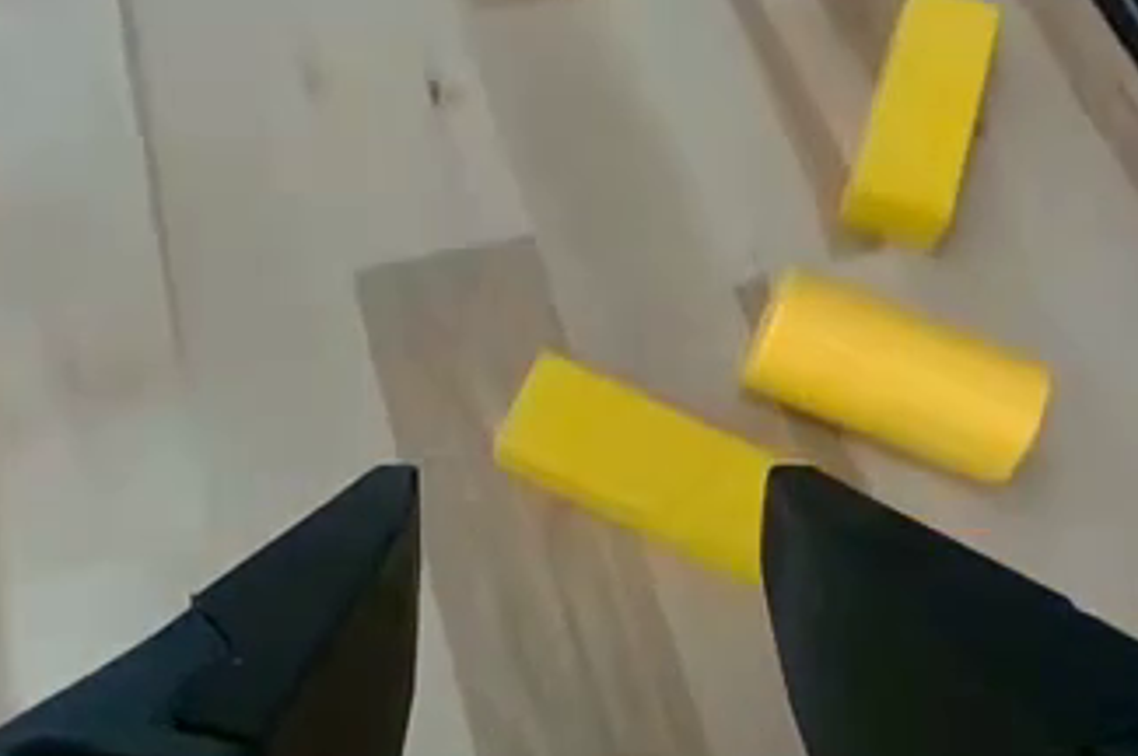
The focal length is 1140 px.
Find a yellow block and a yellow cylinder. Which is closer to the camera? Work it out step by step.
Yellow block: at (905, 183), depth ≈ 27.9 cm
Yellow cylinder: at (856, 358), depth ≈ 24.3 cm
Comparison: 24.3 < 27.9
Answer: yellow cylinder
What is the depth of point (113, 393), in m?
0.258
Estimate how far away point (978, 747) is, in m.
0.068
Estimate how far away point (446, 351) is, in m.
0.267
